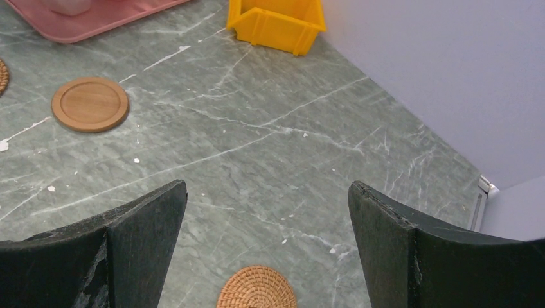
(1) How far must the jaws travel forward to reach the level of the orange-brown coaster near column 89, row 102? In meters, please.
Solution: approximately 0.213 m
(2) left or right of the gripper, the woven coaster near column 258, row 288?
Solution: left
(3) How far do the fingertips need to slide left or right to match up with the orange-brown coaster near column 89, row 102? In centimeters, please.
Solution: 25.2 cm to the left
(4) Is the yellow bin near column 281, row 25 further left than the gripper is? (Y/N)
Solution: N
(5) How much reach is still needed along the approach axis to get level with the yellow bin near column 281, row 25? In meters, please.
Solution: approximately 0.424 m
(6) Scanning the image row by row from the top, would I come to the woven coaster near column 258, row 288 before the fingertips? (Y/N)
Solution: N
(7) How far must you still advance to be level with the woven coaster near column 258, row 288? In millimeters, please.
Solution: approximately 11 mm
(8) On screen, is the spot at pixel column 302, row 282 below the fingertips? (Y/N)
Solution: Y
